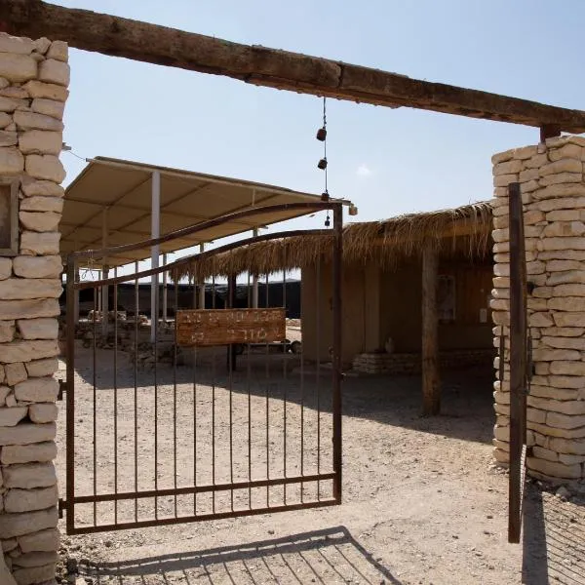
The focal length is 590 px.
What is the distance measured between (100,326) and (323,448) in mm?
13713

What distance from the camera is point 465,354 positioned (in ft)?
39.4

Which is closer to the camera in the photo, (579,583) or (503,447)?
(579,583)

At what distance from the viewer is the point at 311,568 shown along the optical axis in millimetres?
3396

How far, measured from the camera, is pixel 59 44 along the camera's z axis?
10.3ft

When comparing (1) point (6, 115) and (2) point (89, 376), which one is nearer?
(1) point (6, 115)

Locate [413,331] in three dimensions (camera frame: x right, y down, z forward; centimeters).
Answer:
(238, 77, 1160)

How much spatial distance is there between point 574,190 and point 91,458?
16.0 ft

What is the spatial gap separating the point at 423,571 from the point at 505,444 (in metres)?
2.23

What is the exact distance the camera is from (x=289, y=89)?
14.1ft

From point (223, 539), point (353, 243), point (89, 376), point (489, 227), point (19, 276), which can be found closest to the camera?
point (19, 276)

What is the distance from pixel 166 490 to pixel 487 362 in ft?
32.5

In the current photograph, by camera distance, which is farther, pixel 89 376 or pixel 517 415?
pixel 89 376

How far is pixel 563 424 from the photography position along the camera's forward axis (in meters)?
4.80

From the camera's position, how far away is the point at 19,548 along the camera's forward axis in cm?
301

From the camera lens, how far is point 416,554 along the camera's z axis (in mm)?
3576

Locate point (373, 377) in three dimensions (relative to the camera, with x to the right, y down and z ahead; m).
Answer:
(1.49, 1.56, 10.81)

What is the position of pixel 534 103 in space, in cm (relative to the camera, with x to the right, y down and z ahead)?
(207, -161, 505)

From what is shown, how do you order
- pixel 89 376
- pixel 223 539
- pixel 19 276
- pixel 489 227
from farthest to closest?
pixel 89 376, pixel 489 227, pixel 223 539, pixel 19 276

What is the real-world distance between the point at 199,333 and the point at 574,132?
3833 millimetres

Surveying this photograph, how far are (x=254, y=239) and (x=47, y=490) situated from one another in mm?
2032

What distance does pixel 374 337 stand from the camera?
37.0ft

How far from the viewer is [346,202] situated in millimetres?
12891
